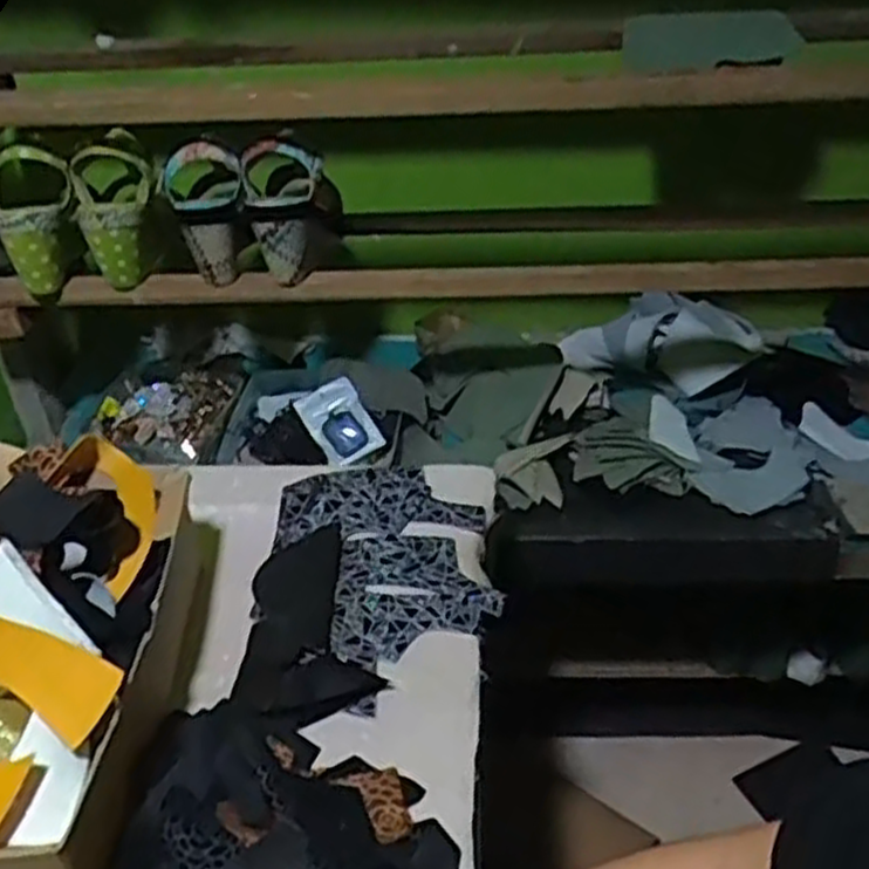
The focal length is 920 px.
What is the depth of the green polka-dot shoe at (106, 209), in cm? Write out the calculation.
Edge pixels: (116, 147), (116, 289)
Physical size parallel to the image plane ≈ 14.4 cm
Size in pixels = 289 - 147 = 142 px
Distance = focal length · physical size / size in pixels = 920 · 14.4 / 142 = 93.3 cm
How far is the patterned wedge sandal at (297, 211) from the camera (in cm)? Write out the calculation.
Edge pixels: (263, 138), (315, 269)
Physical size parallel to the image plane ≈ 14.4 cm
Size in pixels = √((315 - 263)² + (269 - 138)²) = 141 px
Distance = focal length · physical size / size in pixels = 920 · 14.4 / 141 = 94.0 cm
